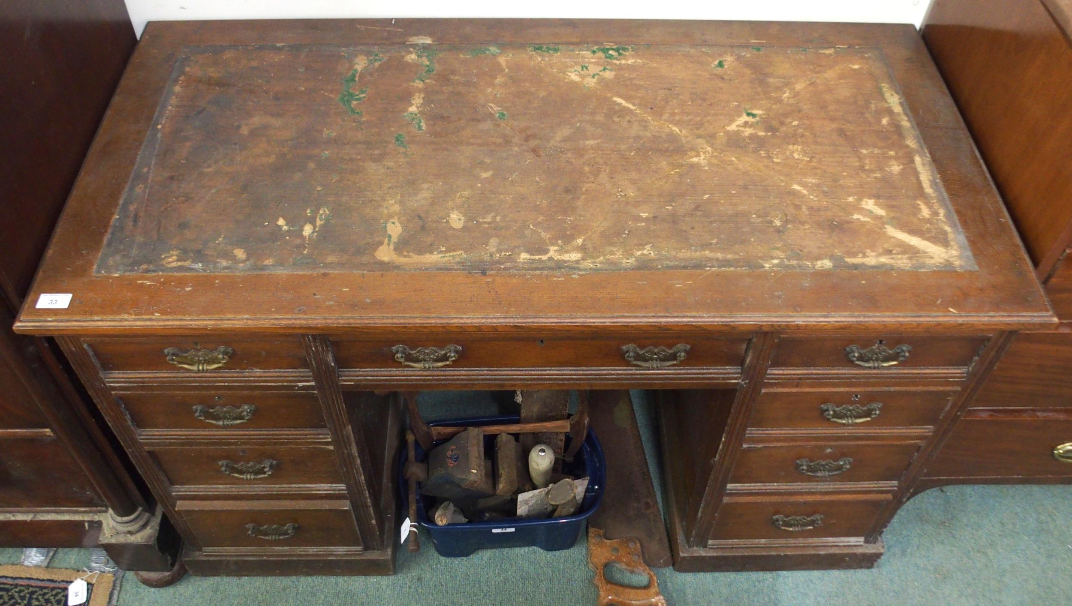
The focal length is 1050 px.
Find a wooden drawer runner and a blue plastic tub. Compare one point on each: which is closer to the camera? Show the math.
Wooden drawer runner: pixel (537, 351), depth ~ 131.6 cm
Blue plastic tub: pixel (513, 527), depth ~ 164.4 cm
Comparison: 131.6 < 164.4
Closer to the camera: wooden drawer runner
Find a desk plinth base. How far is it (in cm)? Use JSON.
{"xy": [290, 562], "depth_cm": 165.7}
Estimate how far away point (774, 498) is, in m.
1.55
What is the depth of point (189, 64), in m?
1.50
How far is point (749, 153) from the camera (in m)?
1.40
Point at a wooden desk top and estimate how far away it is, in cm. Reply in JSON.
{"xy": [530, 185], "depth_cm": 135.8}
